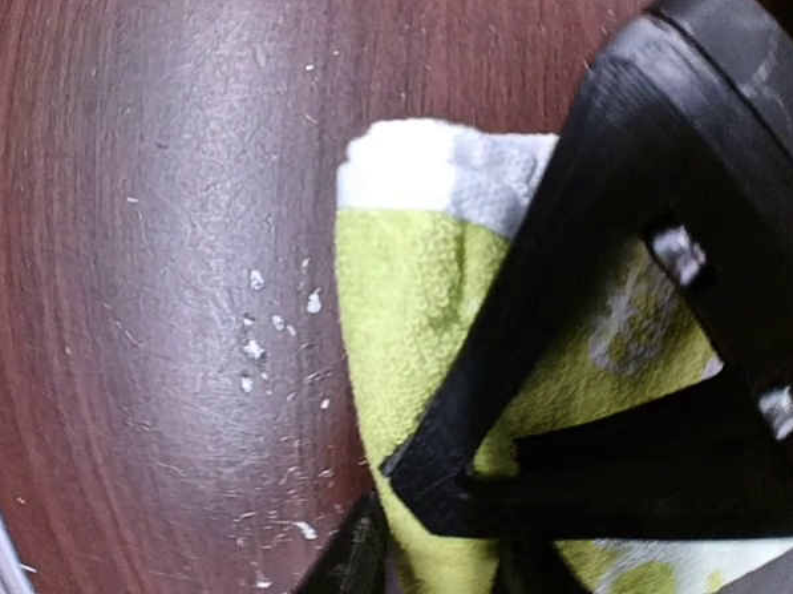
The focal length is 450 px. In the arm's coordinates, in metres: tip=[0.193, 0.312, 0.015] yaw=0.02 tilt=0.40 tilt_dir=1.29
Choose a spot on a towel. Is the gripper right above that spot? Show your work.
Towel: pixel (435, 194)
Going straight down, the gripper lands at: (438, 513)
Error right in the picture ≈ -0.003 m
Error up in the picture ≈ 0.066 m
Picture right, in the arm's axes = (cos(yaw), sin(yaw)) = (cos(0.02), sin(0.02)) = (1.000, 0.020)
Picture up, in the arm's axes = (-sin(yaw), cos(yaw)) = (-0.020, 1.000)
Move = error right · picture right + error up · picture up = -0.003 · (1.000, 0.020) + 0.066 · (-0.020, 1.000) = (-0.004, 0.066) m
Goal = tip + move = (0.193, 0.312) + (-0.004, 0.066) = (0.189, 0.378) m
Length of the move = √((-0.004)² + 0.066²) = 0.066 m
Lined up (within 0.02 m)? 0.066 ≥ 0.02, so no
